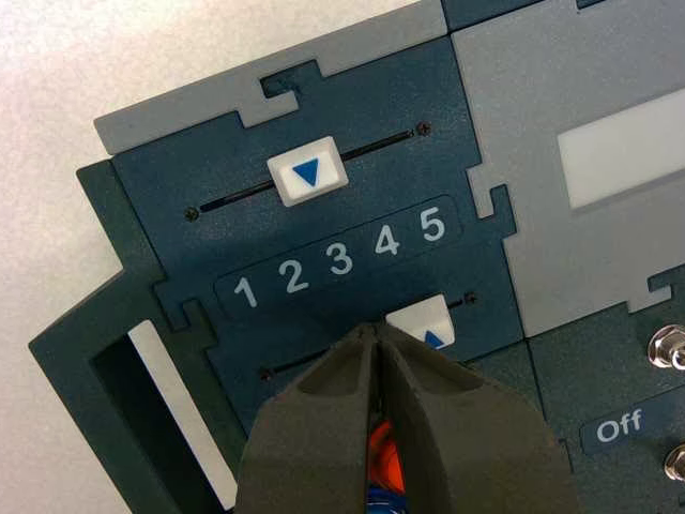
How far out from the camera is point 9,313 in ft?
0.73

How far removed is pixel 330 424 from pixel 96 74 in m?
0.19

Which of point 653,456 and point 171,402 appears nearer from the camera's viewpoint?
point 653,456

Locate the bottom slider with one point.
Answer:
[424,317]

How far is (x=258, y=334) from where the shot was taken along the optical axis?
0.14 m

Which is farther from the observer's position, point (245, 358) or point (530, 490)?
point (245, 358)

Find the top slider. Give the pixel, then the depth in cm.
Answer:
(307, 171), 11.8 cm

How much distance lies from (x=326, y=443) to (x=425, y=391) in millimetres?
26

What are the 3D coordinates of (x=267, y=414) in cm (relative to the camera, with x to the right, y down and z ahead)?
(-1.3, 2.7, 8.0)

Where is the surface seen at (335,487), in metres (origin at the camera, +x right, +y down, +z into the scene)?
(-0.001, 0.035, 0.069)

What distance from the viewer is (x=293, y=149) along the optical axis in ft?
0.43

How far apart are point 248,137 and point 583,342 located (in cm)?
12.9

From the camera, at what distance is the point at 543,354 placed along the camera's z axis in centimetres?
15.8

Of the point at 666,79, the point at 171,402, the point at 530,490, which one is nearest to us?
the point at 530,490

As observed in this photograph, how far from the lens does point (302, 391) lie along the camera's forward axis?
0.296ft

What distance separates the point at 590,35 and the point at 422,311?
9.3 centimetres

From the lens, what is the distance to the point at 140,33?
19.5cm

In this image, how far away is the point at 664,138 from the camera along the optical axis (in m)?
0.14

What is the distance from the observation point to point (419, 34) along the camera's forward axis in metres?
0.13
